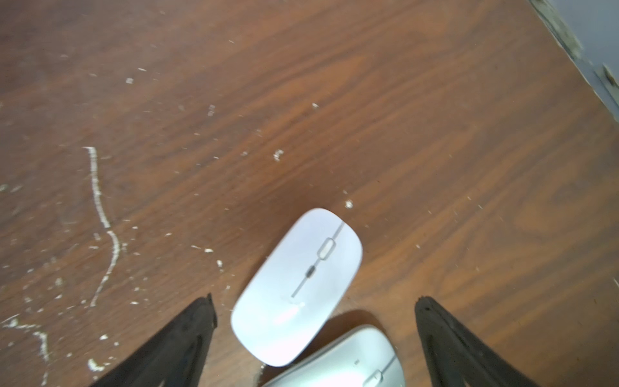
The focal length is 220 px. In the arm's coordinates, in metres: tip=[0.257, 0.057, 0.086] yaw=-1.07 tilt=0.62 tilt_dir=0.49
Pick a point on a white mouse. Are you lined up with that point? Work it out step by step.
White mouse: at (295, 284)
Going straight down, the gripper lands at: (310, 280)
Gap right in the image ≈ -0.011 m
Gap up in the image ≈ -0.003 m
Image right, in the arm's axes = (cos(yaw), sin(yaw)) = (cos(-1.07), sin(-1.07)) = (0.480, -0.877)
Image up, in the arm's axes = (-sin(yaw), cos(yaw)) = (0.877, 0.480)
Move = gap right × image right + gap up × image up = -0.011 × (0.480, -0.877) + (-0.003) × (0.877, 0.480) = (-0.008, 0.008) m
New position = tip + move = (0.257, 0.057) + (-0.008, 0.008) = (0.249, 0.065) m
Distance to move = √((-0.008)² + 0.008²) = 0.011 m
Lined up (within 0.02 m)? 0.011 < 0.02, so yes
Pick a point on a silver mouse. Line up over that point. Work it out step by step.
Silver mouse: at (348, 358)
Going straight down, the gripper lands at: (310, 280)
Gap right in the image ≈ 0.027 m
Gap up in the image ≈ -0.049 m
Image right, in the arm's axes = (cos(yaw), sin(yaw)) = (cos(-1.07), sin(-1.07)) = (0.480, -0.877)
Image up, in the arm's axes = (-sin(yaw), cos(yaw)) = (0.877, 0.480)
Move = gap right × image right + gap up × image up = 0.027 × (0.480, -0.877) + (-0.049) × (0.877, 0.480) = (-0.030, -0.047) m
New position = tip + move = (0.257, 0.057) + (-0.030, -0.047) = (0.227, 0.010) m
Distance to move = √((-0.030)² + (-0.047)²) = 0.056 m
Already lined up (within 0.02 m)? 0.056 ≥ 0.02, so no
